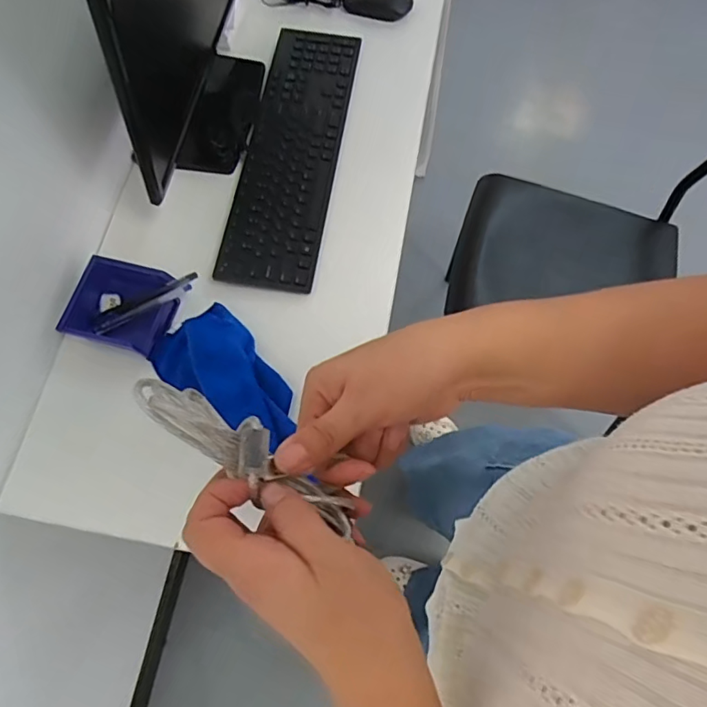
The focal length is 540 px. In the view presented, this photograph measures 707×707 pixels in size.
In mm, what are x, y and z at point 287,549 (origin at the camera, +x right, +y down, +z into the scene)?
(-30, 90, 246)

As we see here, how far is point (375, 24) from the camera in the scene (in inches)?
32.27

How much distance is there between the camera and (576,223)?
1069 millimetres

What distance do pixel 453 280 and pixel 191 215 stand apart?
593mm

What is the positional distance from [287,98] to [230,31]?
15.0 cm

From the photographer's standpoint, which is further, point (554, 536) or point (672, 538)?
point (554, 536)

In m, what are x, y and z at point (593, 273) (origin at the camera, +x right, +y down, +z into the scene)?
(0.486, -0.162, 1.086)

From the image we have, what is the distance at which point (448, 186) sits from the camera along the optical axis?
1622mm

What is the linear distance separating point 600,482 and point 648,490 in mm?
26

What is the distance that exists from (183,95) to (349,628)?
76.3cm

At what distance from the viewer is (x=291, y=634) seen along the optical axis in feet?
0.81

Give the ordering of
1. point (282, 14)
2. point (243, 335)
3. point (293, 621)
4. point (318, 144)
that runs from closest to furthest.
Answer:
point (293, 621), point (243, 335), point (318, 144), point (282, 14)

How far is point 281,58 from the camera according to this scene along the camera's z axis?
0.78m

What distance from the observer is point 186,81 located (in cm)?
76.2

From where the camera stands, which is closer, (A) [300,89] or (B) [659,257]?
(A) [300,89]

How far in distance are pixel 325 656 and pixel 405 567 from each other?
99.5 centimetres

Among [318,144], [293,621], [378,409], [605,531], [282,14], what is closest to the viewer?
[605,531]

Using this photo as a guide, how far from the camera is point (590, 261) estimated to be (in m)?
1.08

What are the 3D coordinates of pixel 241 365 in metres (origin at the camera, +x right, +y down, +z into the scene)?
(-0.126, 0.014, 0.607)

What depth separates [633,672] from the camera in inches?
6.90

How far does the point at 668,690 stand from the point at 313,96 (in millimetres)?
773

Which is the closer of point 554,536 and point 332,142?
point 554,536

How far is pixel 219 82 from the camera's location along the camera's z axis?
763 mm
